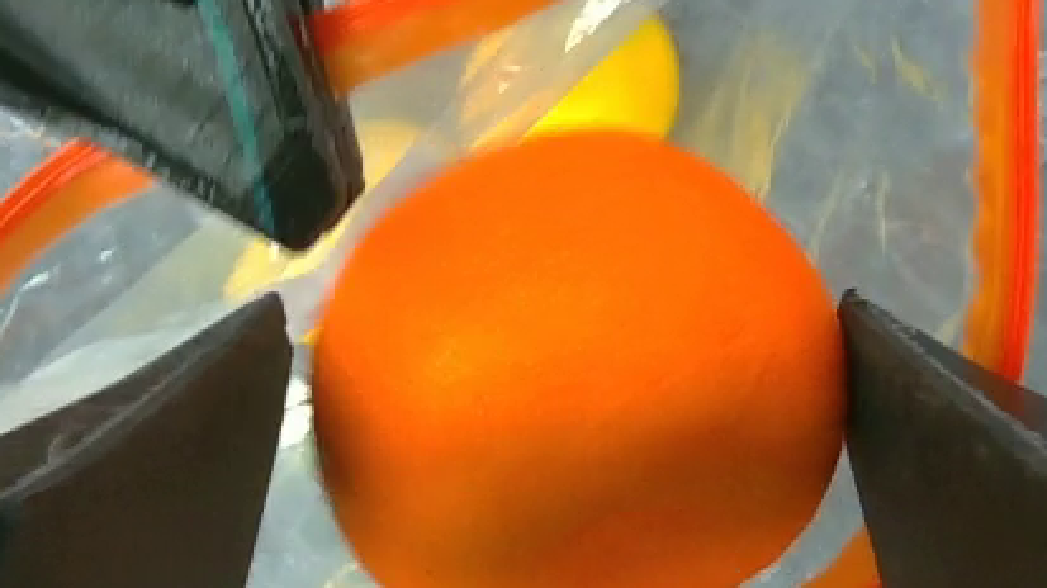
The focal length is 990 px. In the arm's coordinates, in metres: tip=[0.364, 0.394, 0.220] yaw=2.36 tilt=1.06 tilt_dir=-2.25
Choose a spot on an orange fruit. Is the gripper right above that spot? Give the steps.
Orange fruit: at (581, 396)
Going straight down, the gripper lands at: (560, 328)
Error right in the picture ≈ 0.008 m
Error up in the picture ≈ -0.009 m
Picture right, in the arm's axes = (cos(yaw), sin(yaw)) = (cos(2.36), sin(2.36)) = (-0.710, 0.704)
Picture up, in the arm's axes = (-sin(yaw), cos(yaw)) = (-0.704, -0.710)
Move = error right * picture right + error up * picture up = 0.008 * (-0.710, 0.704) + (-0.009) * (-0.704, -0.710) = (0.001, 0.012) m
New position = tip + move = (0.364, 0.394) + (0.001, 0.012) = (0.365, 0.406) m
Length of the move = sqrt(0.001^2 + 0.012^2) = 0.012 m
Lined up (within 0.02 m)? 0.012 < 0.02, so yes
